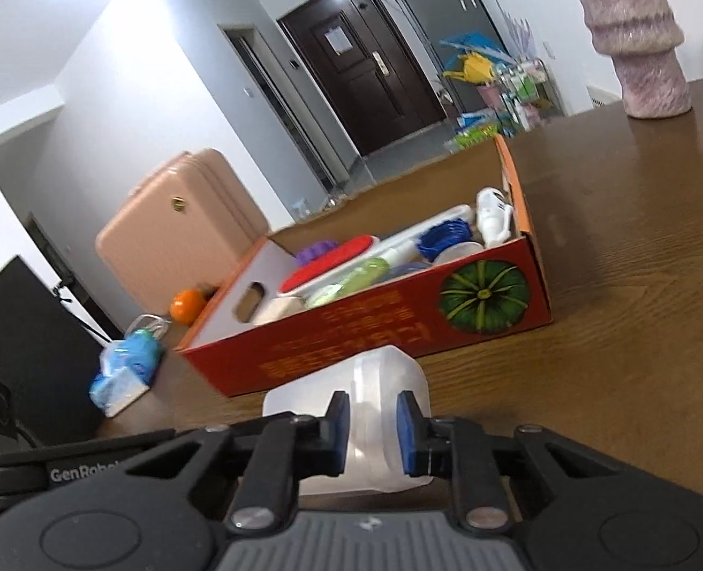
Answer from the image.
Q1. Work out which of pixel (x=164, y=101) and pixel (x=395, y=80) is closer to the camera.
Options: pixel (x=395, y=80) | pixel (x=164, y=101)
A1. pixel (x=164, y=101)

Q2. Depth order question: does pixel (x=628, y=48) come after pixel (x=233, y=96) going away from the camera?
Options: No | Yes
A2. No

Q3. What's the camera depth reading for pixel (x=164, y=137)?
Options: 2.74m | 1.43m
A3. 2.74m

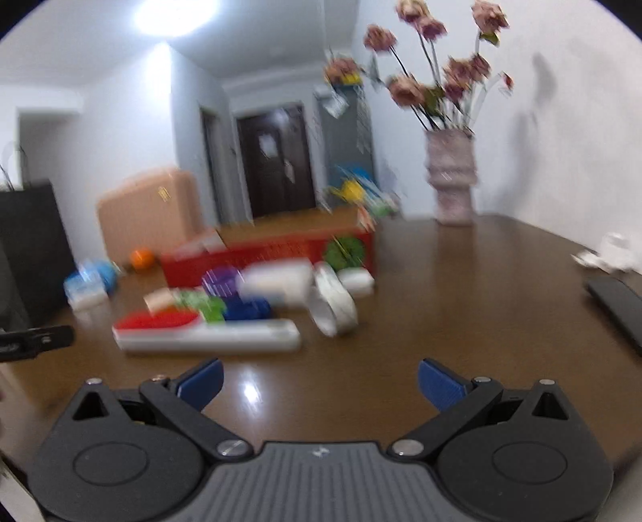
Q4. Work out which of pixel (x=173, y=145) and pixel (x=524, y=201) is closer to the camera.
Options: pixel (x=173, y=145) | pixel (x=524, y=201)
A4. pixel (x=524, y=201)

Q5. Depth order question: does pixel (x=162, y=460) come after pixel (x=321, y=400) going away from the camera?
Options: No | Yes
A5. No

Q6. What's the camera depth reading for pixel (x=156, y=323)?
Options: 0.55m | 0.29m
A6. 0.29m

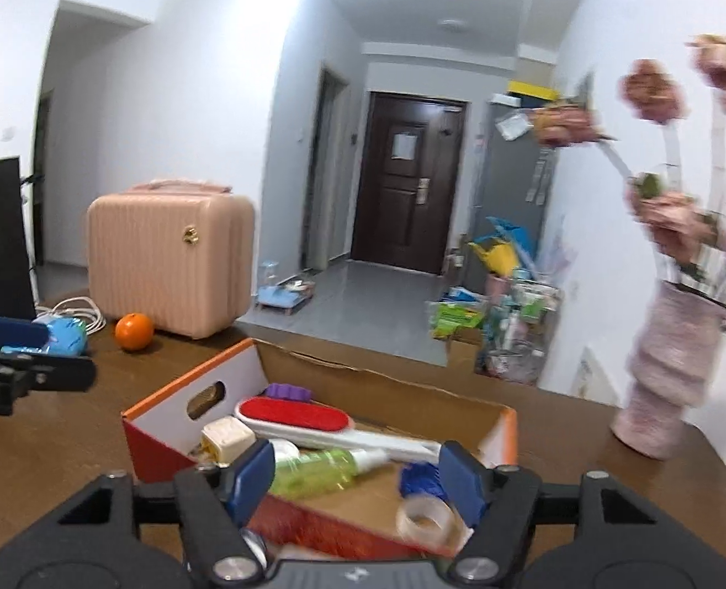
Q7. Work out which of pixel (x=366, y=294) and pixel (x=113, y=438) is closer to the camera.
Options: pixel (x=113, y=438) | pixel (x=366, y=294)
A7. pixel (x=113, y=438)

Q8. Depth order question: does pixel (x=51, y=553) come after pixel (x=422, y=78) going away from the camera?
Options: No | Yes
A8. No

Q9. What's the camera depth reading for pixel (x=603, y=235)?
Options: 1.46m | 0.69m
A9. 1.46m

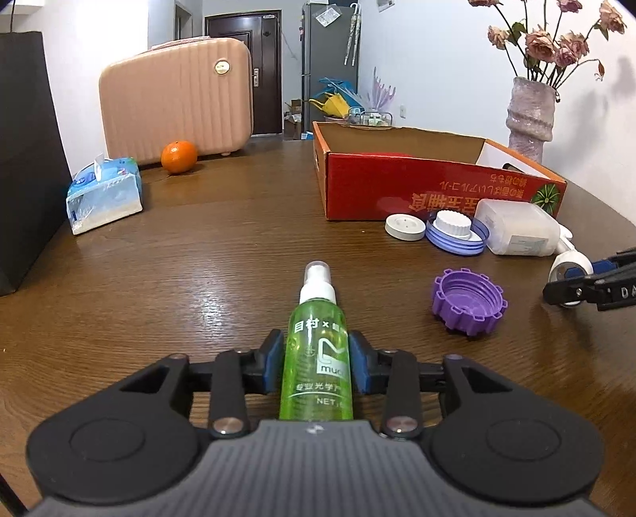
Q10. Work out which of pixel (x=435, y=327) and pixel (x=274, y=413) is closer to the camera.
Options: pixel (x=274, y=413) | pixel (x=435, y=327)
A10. pixel (x=274, y=413)

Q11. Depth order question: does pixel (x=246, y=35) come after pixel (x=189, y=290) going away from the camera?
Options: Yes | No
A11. Yes

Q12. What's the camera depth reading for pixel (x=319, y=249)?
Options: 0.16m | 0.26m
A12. 0.26m

